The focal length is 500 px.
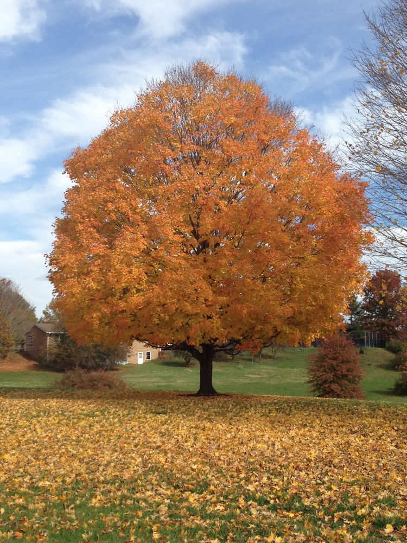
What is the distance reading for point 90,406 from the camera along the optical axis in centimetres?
1730

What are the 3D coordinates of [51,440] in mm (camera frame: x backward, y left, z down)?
(-11562, 3543, 3934)

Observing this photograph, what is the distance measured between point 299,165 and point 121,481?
11.6 metres

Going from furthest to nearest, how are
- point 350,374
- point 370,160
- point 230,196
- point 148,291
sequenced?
1. point 350,374
2. point 230,196
3. point 148,291
4. point 370,160

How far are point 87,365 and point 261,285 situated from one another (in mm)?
36946

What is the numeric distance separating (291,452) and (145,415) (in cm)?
649

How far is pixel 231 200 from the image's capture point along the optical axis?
17203mm

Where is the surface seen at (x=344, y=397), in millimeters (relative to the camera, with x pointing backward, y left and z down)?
(-27391, -7765, 6927)

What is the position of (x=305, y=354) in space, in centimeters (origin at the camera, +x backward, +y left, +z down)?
(-5906, -1216, 984)

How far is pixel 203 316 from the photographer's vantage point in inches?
620

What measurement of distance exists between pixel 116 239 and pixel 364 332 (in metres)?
54.4

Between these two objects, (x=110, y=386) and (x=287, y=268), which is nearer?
(x=287, y=268)

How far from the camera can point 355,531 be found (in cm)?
560

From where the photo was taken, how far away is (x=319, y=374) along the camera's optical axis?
27547mm

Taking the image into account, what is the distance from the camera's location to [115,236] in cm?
1761

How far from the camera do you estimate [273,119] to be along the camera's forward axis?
17.8 m

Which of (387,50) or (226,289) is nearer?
(387,50)

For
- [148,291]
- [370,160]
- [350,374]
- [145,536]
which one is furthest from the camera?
[350,374]

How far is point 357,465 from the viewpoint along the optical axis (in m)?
8.60

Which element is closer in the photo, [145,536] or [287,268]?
[145,536]

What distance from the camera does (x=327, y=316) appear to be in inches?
662

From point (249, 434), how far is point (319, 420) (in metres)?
3.17

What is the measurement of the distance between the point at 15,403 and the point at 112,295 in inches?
245
